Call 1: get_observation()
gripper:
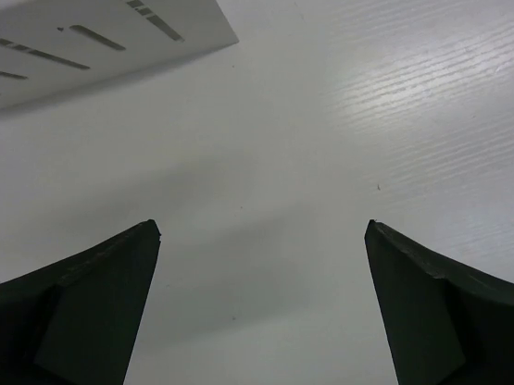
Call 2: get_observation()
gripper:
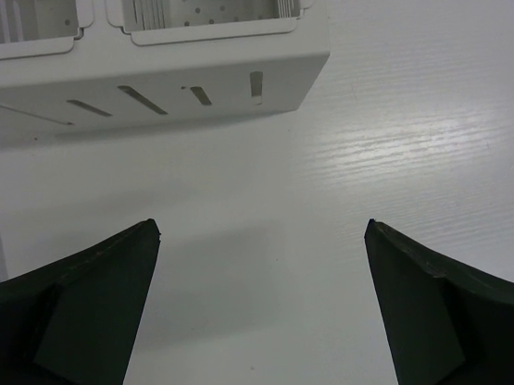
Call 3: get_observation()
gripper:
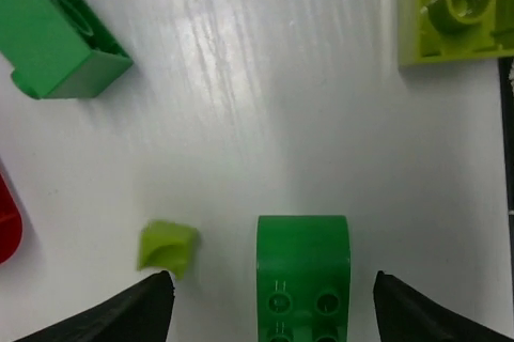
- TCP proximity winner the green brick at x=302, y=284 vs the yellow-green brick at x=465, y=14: the green brick
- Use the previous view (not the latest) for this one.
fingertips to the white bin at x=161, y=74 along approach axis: 5.4 cm
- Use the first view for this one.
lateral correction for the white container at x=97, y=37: left by 8.2 cm
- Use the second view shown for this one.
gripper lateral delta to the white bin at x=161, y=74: left by 4.2 cm
